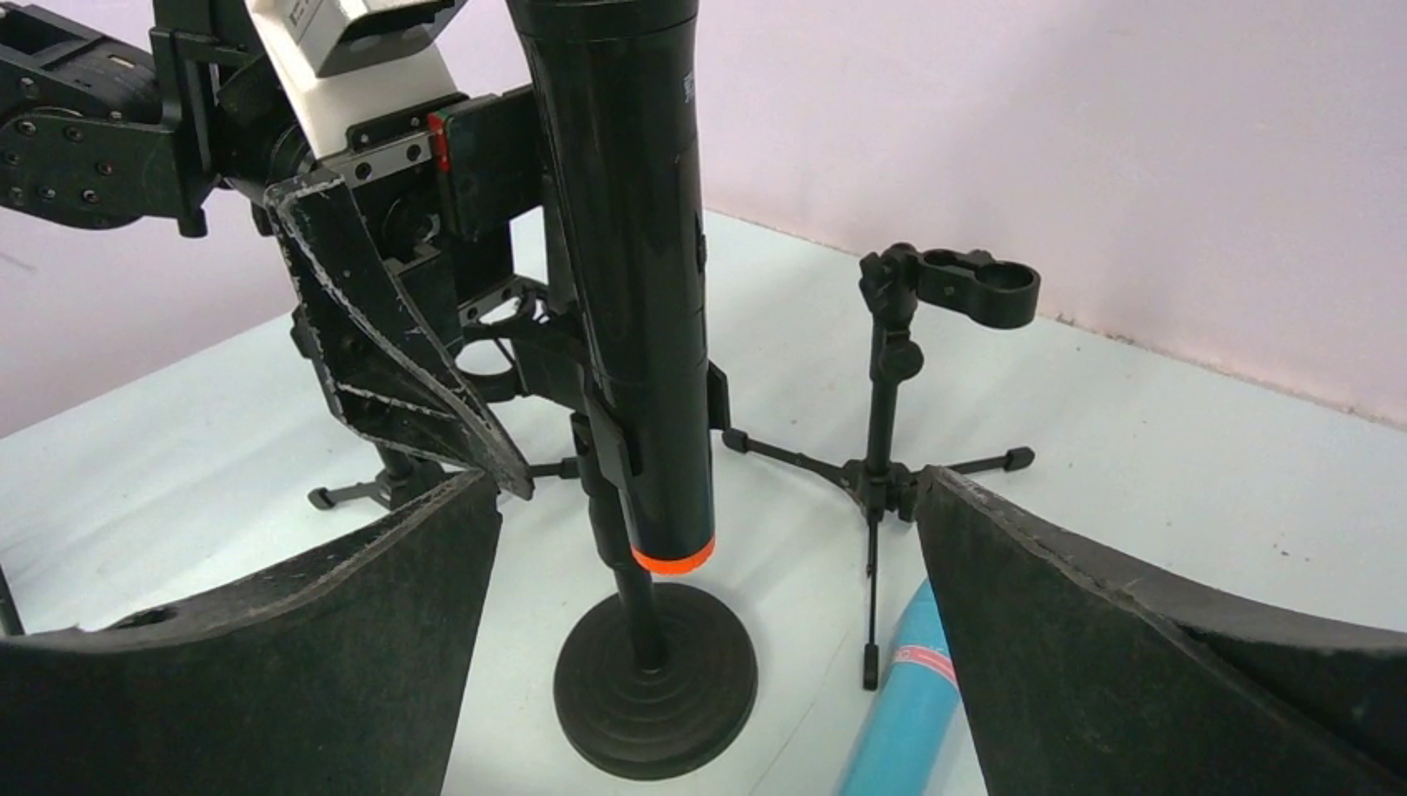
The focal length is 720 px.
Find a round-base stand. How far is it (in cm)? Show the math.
Location: (652, 722)
Opposite edges: (556, 709), (755, 657)
Span in the image = √((755 - 556)² + (709 - 657)²) = 206 px
Physical span ≈ 10.9 cm
Depth = focal length · physical span / span in the image = 720 · 10.9 / 206 = 38.1 cm
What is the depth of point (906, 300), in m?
0.348
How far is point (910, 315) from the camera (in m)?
0.355
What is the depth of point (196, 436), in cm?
58.7
